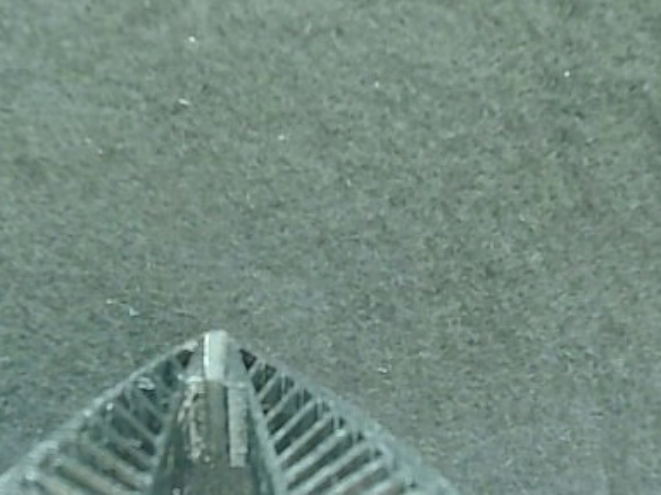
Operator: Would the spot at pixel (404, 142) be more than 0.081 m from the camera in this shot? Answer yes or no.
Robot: yes
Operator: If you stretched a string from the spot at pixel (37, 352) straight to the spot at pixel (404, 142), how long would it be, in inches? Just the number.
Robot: 3.4
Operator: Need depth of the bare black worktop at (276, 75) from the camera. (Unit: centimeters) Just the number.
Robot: 16.1
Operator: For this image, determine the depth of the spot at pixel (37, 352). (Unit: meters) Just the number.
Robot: 0.159
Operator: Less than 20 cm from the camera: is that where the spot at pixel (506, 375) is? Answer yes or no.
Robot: yes
